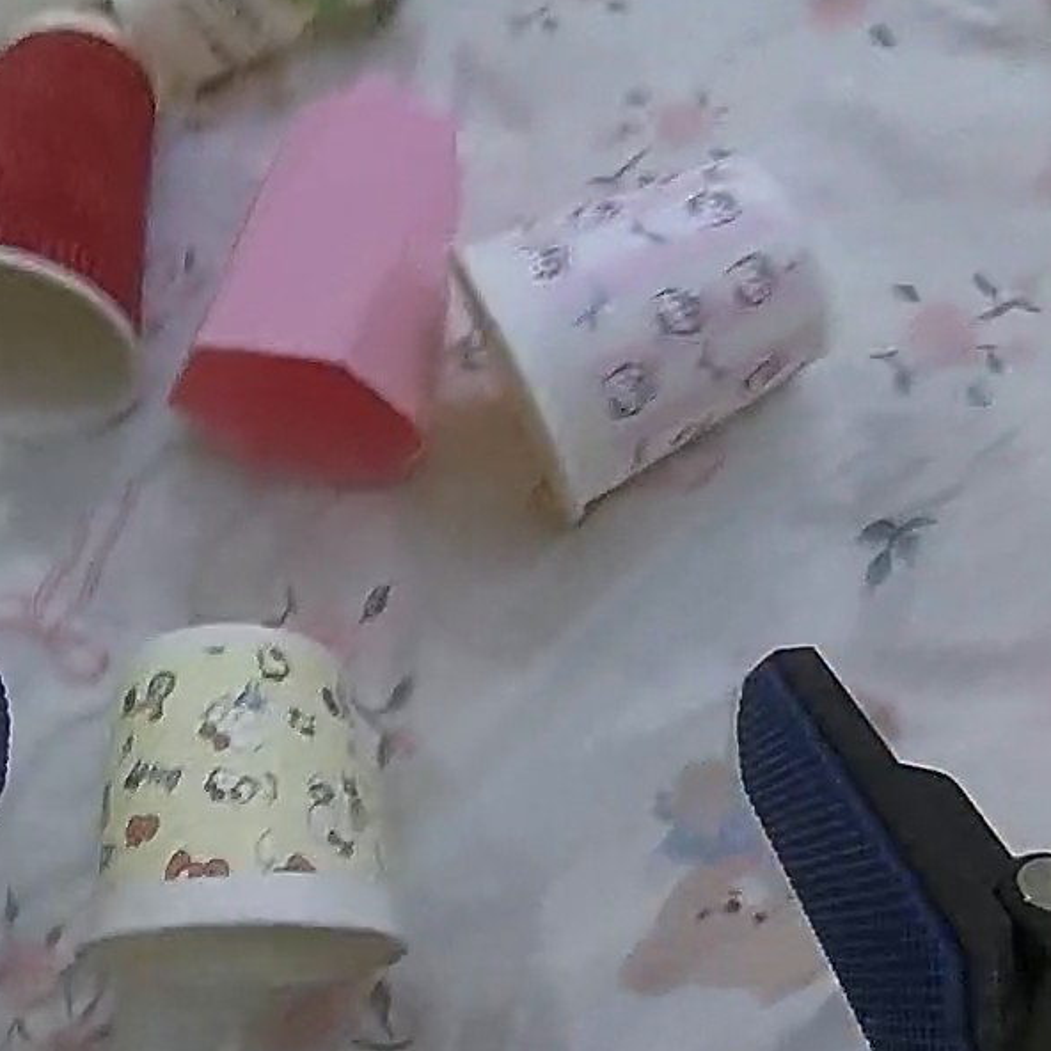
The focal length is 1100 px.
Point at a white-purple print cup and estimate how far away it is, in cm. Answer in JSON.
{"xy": [648, 323], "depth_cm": 22.3}
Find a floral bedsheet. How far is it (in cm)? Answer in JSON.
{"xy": [1039, 439], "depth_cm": 23.5}
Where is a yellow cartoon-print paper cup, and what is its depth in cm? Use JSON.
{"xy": [249, 803], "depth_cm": 20.4}
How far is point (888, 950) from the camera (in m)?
0.075
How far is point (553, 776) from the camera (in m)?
0.241
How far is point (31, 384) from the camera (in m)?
0.324
